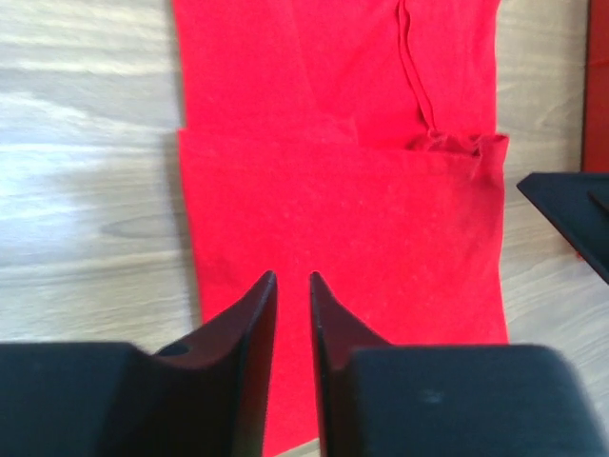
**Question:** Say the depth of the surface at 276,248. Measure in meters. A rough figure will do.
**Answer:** 0.22 m

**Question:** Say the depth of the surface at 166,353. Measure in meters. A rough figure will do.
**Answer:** 0.07 m

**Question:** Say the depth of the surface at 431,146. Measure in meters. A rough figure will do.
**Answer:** 0.27 m

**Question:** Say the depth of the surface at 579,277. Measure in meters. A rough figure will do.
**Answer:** 0.41 m

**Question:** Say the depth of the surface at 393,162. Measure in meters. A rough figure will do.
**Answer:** 0.25 m

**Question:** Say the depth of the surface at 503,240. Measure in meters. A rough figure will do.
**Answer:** 0.34 m

